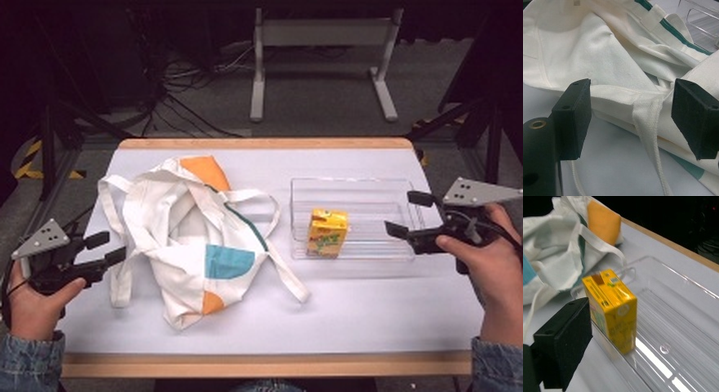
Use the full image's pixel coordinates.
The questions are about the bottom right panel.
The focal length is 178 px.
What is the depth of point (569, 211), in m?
0.480
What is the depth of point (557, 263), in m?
0.346
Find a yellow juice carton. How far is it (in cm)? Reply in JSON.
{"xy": [612, 309], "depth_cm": 18.4}
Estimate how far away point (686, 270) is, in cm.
43.1
